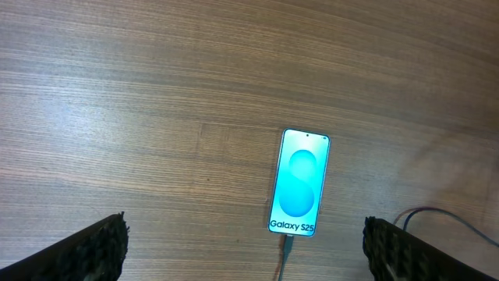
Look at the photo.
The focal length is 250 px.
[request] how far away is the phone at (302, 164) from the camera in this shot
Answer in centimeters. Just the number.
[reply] 35.6
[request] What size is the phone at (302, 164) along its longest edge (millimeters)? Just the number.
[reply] 145
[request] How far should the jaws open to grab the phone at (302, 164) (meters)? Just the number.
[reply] 0.068
